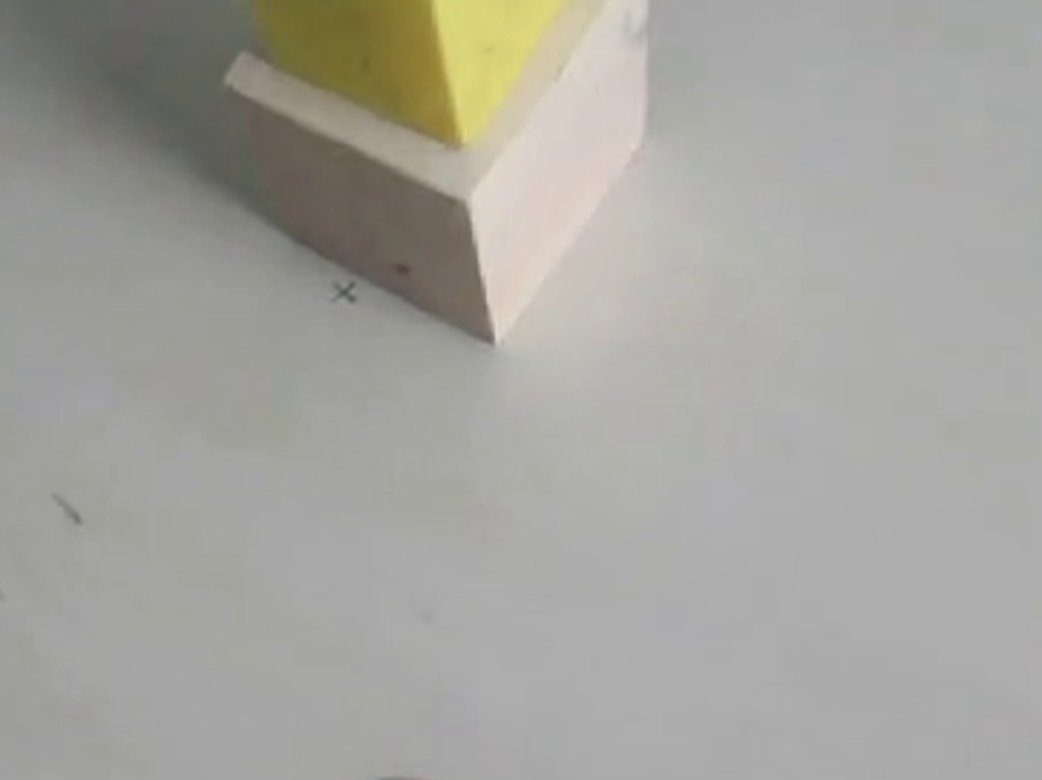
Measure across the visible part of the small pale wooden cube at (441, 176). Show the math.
Actual span ~ 11.2 cm
Endpoints: (284, 225), (644, 113)
Span in pixels = sqrt((644 - 284)**2 + (225 - 113)**2) = 377 px
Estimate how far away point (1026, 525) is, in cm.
37.5
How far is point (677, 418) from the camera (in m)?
0.404
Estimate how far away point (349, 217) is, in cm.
40.6
